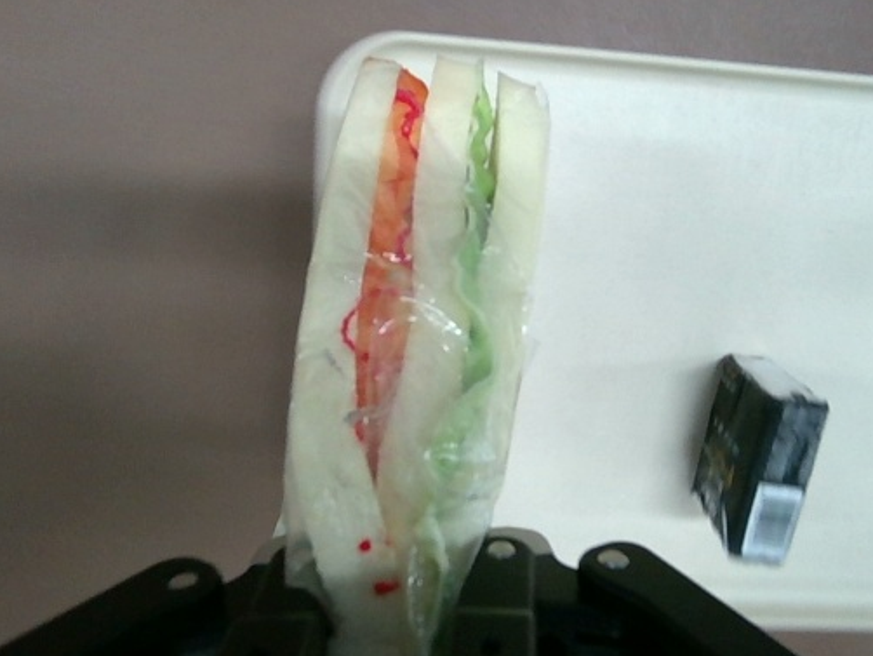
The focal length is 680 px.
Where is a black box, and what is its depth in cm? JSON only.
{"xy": [766, 421], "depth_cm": 27.8}
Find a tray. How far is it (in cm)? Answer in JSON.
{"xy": [847, 227], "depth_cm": 31.7}
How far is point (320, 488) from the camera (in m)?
0.104
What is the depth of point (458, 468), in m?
0.112
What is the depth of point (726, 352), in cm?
32.6
